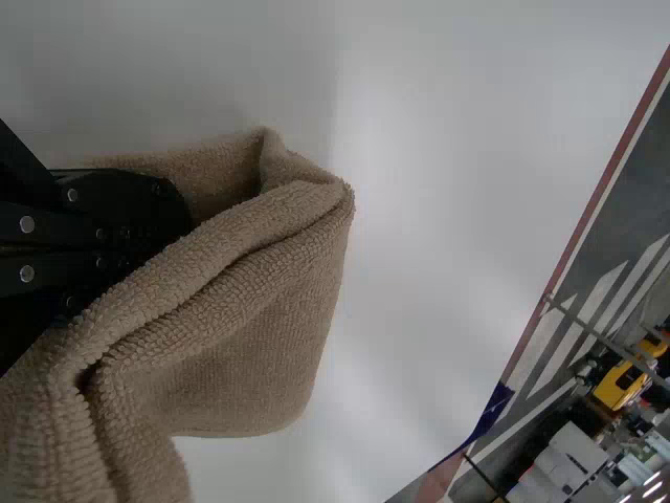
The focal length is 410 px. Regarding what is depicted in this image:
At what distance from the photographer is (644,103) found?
2.38 m

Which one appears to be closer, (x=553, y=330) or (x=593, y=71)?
(x=593, y=71)

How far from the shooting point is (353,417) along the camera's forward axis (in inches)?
18.53

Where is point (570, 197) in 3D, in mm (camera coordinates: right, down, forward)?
(261, -55, 452)

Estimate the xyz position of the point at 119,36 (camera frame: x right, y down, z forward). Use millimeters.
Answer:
(-79, -77, 149)

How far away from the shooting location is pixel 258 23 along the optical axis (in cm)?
17.4

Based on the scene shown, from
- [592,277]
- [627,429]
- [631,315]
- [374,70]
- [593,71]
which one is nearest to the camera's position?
[374,70]

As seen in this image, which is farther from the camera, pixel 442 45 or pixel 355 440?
pixel 355 440

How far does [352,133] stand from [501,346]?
1.669ft

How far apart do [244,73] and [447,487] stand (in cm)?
670.7

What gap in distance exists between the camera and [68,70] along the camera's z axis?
0.481ft

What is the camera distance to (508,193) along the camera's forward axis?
37.5 centimetres

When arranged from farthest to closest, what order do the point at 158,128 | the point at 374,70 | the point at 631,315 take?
the point at 631,315 > the point at 374,70 > the point at 158,128

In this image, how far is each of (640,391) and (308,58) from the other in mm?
8126

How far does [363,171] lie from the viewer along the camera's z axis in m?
0.26

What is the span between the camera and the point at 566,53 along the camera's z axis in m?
0.30

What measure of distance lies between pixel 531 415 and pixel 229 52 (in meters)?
7.25

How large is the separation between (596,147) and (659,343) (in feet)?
29.92

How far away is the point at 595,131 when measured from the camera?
1.302 feet

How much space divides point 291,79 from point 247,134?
34 millimetres

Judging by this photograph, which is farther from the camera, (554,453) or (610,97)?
(554,453)

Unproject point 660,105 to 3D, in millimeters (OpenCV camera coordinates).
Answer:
(2031, -887, 2538)

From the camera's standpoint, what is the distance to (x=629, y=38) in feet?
1.10
